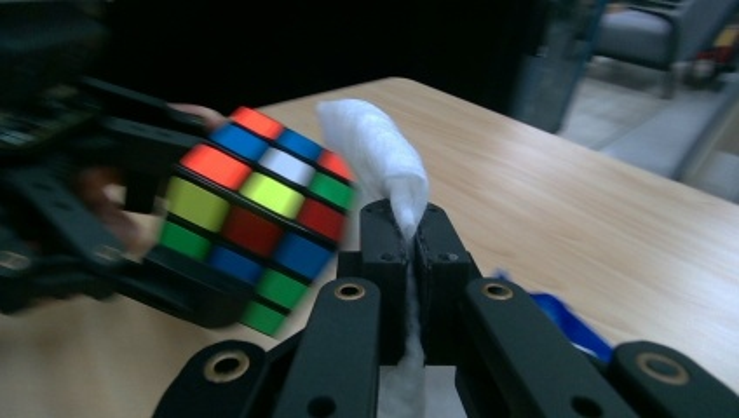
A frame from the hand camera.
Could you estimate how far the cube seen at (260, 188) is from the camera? 12.2 centimeters.
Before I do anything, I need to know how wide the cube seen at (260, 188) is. 5.7 centimeters.
